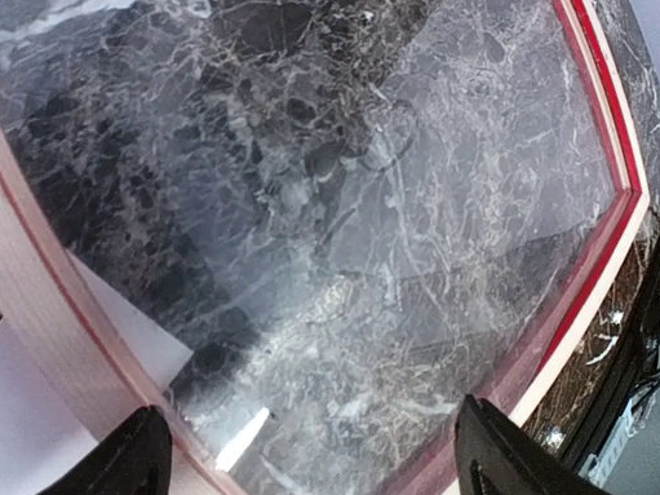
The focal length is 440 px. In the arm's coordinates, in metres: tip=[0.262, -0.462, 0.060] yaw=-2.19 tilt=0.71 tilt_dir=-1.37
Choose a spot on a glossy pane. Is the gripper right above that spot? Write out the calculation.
Glossy pane: at (328, 219)
Where the gripper would land: (244, 377)
Error right in the picture ≈ 0.031 m
Error up in the picture ≈ 0.049 m
Picture right, in the arm's axes = (cos(yaw), sin(yaw)) = (cos(-2.19), sin(-2.19)) = (-0.580, -0.814)
Picture up, in the arm's axes = (-sin(yaw), cos(yaw)) = (0.814, -0.580)
Move = error right × picture right + error up × picture up = 0.031 × (-0.580, -0.814) + 0.049 × (0.814, -0.580) = (0.022, -0.054) m
Target = tip + move = (0.262, -0.462) + (0.022, -0.054) = (0.284, -0.516) m
Length of the move = √(0.022² + (-0.054)²) = 0.058 m
Lined up (within 0.02 m)? 0.058 ≥ 0.02, so no
